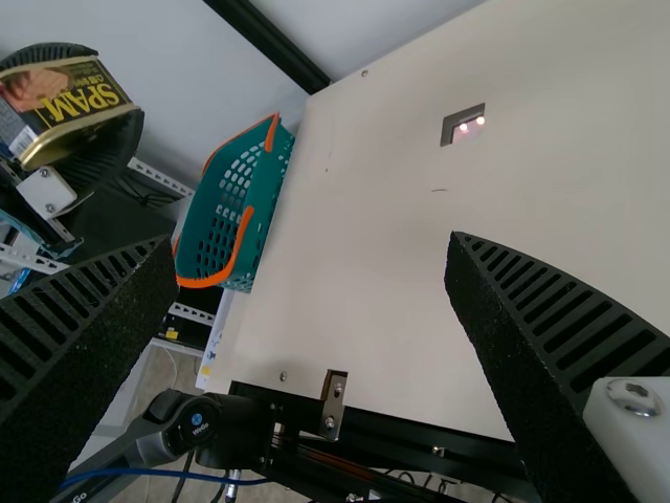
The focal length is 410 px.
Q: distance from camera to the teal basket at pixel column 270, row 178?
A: 31.8 in
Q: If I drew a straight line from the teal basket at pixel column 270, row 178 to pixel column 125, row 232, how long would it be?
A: 27.4 in
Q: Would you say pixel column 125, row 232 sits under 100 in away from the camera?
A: yes
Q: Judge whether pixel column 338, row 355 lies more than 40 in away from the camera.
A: no
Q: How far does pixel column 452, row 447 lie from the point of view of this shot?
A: 15.8 in
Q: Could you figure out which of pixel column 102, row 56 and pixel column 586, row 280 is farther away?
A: pixel column 102, row 56
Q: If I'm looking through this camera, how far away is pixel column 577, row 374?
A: 2.7 in
